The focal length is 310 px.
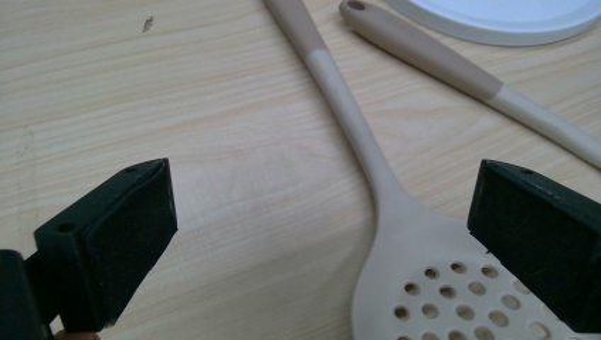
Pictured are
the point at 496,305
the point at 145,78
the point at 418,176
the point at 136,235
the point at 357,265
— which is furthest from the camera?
the point at 145,78

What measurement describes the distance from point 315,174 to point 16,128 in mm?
179

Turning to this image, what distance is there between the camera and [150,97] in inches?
7.60

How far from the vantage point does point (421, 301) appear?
0.136 metres

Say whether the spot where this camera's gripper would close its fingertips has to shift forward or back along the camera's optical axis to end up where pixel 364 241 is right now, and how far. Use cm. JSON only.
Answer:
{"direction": "forward", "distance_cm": 4.8}

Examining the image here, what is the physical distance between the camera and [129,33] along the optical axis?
215 mm

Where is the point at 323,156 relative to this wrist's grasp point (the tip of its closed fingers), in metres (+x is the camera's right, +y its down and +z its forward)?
(0.004, -0.010, 0.067)

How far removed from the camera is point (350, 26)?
8.43 inches

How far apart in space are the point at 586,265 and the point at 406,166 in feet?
0.385

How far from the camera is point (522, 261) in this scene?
0.077 metres

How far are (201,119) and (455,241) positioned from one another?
156 millimetres

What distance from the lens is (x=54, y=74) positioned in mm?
198

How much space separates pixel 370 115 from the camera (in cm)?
19.2

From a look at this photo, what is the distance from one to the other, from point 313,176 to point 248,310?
0.076 metres

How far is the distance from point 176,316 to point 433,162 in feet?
0.518

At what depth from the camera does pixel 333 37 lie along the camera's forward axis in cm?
21.8

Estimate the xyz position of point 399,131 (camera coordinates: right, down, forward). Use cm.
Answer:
(6.0, -2.4, 18.8)

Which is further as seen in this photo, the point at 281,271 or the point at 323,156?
the point at 323,156

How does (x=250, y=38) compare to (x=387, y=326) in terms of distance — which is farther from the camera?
(x=250, y=38)

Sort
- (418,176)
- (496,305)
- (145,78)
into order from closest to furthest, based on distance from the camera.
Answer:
1. (496,305)
2. (418,176)
3. (145,78)

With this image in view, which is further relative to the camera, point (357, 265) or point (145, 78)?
point (145, 78)

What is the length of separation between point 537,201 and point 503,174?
0.011m

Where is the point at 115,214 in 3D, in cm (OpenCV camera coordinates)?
(-4.0, 1.0, 6.6)

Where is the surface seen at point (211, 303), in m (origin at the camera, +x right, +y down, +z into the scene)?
(-0.042, 0.063, 0.145)

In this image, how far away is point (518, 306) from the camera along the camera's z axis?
0.128 meters

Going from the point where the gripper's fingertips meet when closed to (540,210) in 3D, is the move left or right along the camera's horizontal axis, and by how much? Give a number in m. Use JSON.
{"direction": "right", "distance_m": 0.046}

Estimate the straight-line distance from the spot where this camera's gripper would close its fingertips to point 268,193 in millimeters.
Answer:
64
